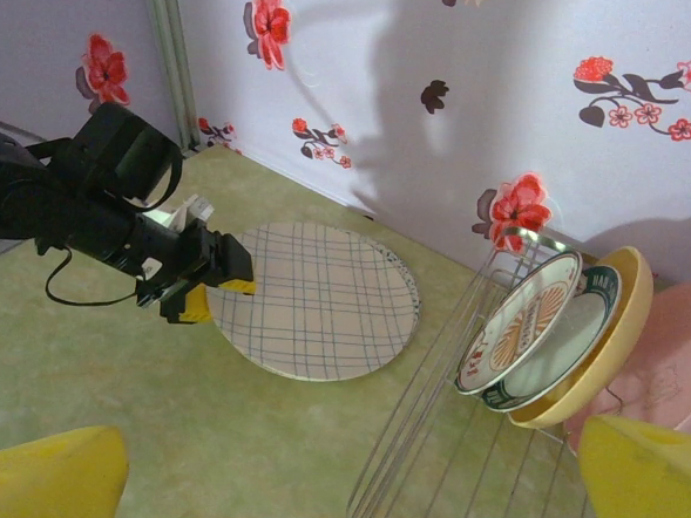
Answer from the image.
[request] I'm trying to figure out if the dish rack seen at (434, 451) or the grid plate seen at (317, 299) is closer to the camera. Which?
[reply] Between the dish rack seen at (434, 451) and the grid plate seen at (317, 299), the lens is nearest to the dish rack.
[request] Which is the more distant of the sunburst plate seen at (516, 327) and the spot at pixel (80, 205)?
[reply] As for the sunburst plate seen at (516, 327) and the spot at pixel (80, 205), the farther away is the sunburst plate seen at (516, 327).
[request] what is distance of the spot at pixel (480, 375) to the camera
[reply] Along the camera's viewing axis, the spot at pixel (480, 375) is 465mm out.
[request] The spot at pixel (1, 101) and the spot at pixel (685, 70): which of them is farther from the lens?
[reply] Measured from the camera, the farther of the spot at pixel (1, 101) and the spot at pixel (685, 70) is the spot at pixel (1, 101).
